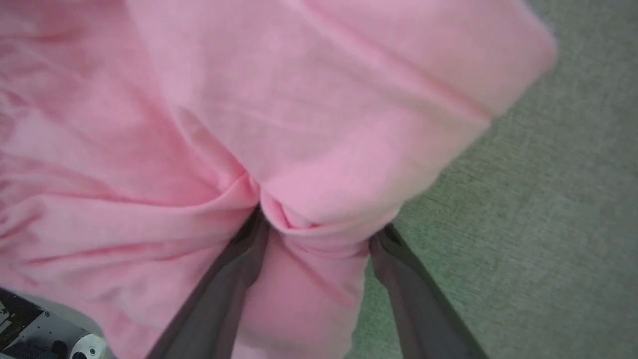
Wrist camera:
In this picture, how far from the camera is point (483, 245)?
0.101 m
Could you estimate how far point (581, 202) is from the camera?
0.098 m
Judge whether point (578, 49) lies more than 0.056 m away from the camera. Write 1 for yes and 0 for no.
1
